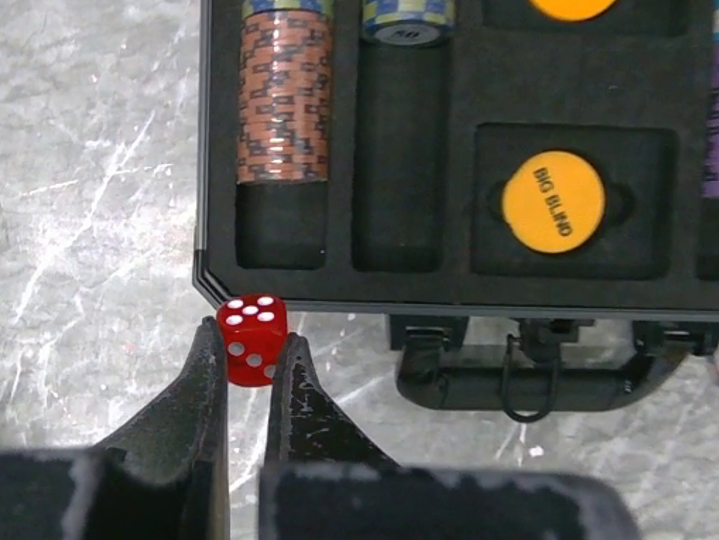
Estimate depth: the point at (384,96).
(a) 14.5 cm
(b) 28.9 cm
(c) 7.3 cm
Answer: b
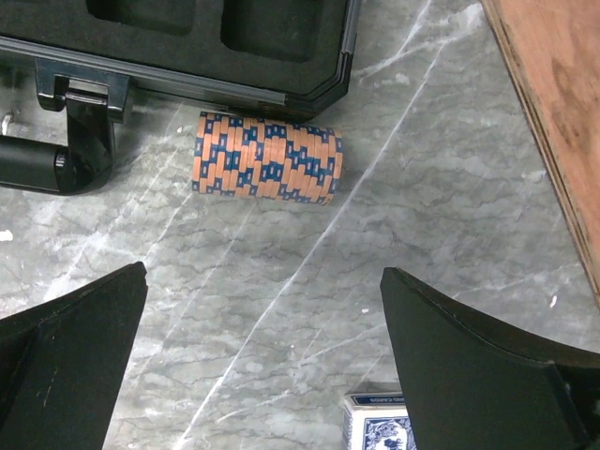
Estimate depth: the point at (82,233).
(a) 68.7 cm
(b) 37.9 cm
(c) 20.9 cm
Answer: c
